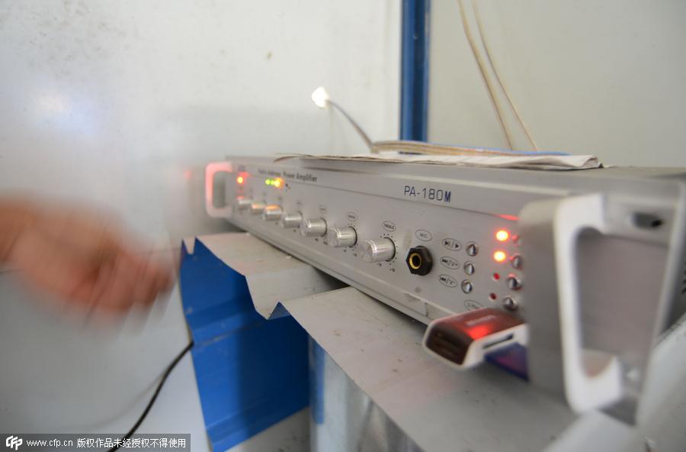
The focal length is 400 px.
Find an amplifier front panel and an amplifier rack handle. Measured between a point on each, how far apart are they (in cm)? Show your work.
Amplifier front panel: at (400, 221), depth ≈ 30.8 cm
Amplifier rack handle: at (210, 189), depth ≈ 56.0 cm
Gap across the image ≈ 23.3 cm
Depth gap = 56.0 - 30.8 = 25.2 cm
Straight-line distance = √(gap across the image² + depth gap²) = √(23.3² + 25.2²) = 34.3 cm
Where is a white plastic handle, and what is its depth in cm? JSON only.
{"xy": [576, 361], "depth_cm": 18.8}
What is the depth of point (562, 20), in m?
0.51
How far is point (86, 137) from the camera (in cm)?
50.5
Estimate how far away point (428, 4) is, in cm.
70.8
